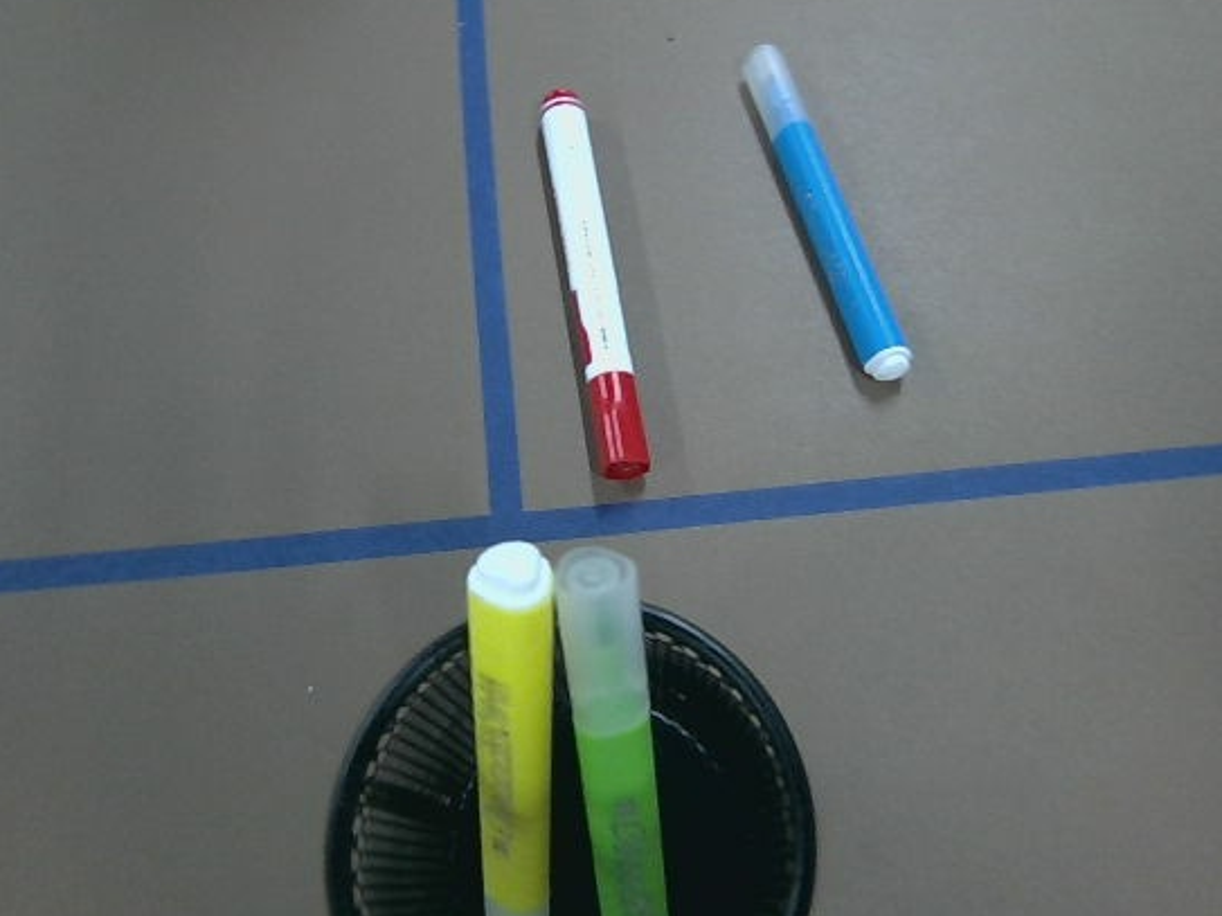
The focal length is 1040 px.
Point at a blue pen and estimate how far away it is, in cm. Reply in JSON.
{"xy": [881, 349], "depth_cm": 32.3}
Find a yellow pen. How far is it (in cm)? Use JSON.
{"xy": [511, 577], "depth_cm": 18.4}
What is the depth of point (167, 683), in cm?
29.4
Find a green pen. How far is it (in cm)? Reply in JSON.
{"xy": [597, 581], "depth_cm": 18.9}
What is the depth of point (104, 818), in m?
0.280
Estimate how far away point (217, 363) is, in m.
0.332
